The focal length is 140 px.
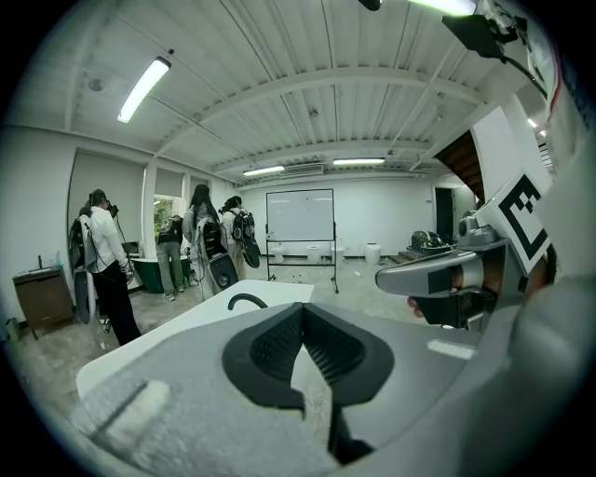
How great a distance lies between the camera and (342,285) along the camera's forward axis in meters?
2.36

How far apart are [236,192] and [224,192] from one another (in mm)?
531

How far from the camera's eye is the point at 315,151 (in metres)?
2.70

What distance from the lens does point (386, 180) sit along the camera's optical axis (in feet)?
12.05

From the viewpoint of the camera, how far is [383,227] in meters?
3.81

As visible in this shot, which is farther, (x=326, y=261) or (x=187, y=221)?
(x=326, y=261)

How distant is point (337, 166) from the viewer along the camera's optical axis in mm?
3827

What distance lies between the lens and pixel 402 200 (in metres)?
3.62

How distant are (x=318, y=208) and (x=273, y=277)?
61.64 inches

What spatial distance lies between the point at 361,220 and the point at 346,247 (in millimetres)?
912

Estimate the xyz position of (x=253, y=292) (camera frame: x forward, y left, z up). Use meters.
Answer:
(1.103, 0.388, -0.474)

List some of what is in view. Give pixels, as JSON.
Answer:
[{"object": "tub", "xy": [147, 274]}]

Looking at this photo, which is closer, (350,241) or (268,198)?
(268,198)

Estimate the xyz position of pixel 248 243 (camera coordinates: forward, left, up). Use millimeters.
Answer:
(2003, 765, -118)

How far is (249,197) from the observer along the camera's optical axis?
182.33 inches

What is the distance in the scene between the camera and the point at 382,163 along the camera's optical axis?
338.1 cm

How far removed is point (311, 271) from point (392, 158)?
3.42 metres
